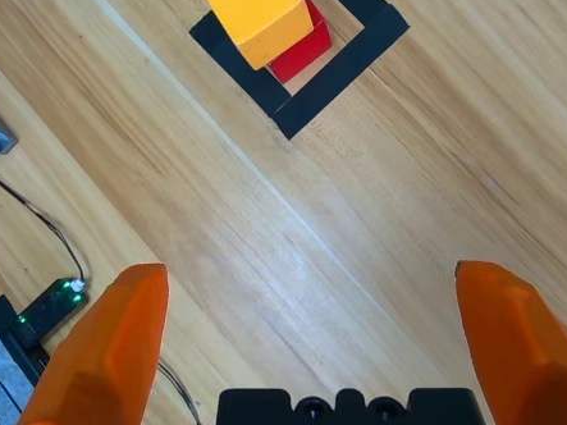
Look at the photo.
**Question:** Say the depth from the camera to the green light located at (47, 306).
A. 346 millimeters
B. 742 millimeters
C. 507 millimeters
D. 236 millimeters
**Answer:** A

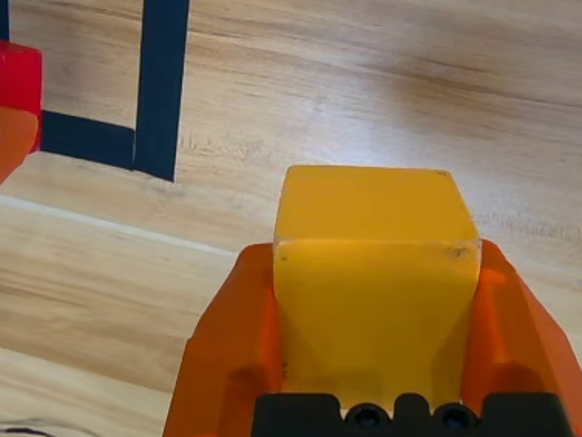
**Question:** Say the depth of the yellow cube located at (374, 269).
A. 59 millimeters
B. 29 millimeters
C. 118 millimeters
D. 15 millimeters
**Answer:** C

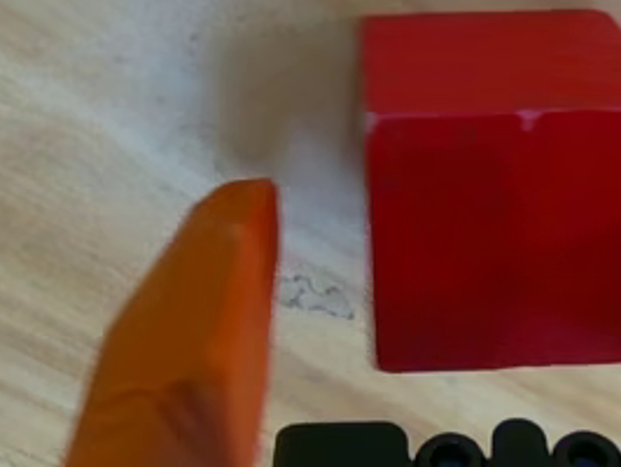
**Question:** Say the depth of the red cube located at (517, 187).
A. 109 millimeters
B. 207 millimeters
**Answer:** A

